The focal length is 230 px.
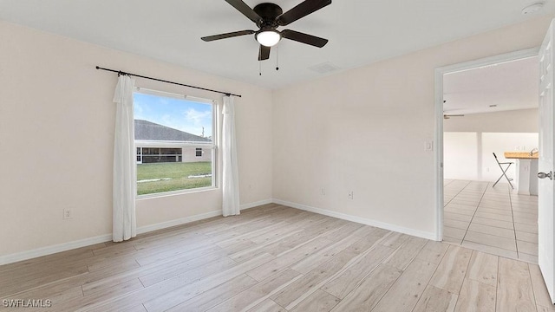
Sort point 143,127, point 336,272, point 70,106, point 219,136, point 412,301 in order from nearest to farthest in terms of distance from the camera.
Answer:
point 412,301 < point 336,272 < point 70,106 < point 143,127 < point 219,136

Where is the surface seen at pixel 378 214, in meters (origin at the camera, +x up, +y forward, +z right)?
(-0.88, 3.42, 1.51)

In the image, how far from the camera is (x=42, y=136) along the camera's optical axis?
255 centimetres

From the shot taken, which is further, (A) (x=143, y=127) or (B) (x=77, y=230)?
(A) (x=143, y=127)

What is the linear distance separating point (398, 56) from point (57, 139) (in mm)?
4413

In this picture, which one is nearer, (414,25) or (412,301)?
(412,301)

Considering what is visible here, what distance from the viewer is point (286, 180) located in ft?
15.7

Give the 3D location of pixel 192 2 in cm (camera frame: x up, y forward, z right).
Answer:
(138, 205, -76)

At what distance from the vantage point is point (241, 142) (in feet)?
14.6

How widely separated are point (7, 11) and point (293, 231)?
12.8ft

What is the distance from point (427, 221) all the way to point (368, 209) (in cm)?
78

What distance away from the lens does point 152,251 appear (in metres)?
2.65

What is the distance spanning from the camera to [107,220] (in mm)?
2973

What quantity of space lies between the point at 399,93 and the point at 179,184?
3.61 m

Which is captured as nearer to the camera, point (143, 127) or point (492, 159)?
point (143, 127)

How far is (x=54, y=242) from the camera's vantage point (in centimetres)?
262

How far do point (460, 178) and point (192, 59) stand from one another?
9505mm

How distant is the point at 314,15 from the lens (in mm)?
2232

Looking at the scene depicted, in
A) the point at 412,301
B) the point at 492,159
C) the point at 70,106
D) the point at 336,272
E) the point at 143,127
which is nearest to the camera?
the point at 412,301

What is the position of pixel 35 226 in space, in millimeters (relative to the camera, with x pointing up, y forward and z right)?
(-776, 2512, -2662)

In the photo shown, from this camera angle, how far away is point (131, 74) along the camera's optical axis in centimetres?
311

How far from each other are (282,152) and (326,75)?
5.76ft

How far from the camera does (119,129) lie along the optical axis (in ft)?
9.68
